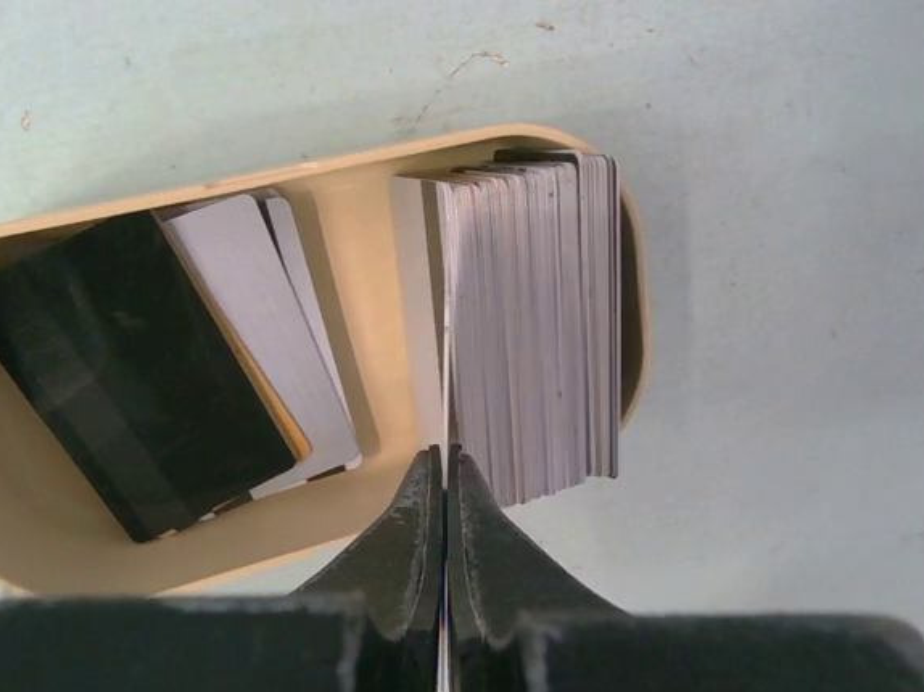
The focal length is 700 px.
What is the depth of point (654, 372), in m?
0.255
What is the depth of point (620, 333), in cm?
17.9
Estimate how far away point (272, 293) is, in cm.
19.7
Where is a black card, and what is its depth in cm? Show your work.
Position in the image: (92, 321)
Endpoints: (48, 248), (208, 512)
Size in pixels = sqrt((208 - 48)^2 + (512 - 248)^2) = 309 px
True size: about 8.5 cm
Distance from the camera = focal length * true size / size in pixels = 700 * 8.5 / 309 = 19.3 cm
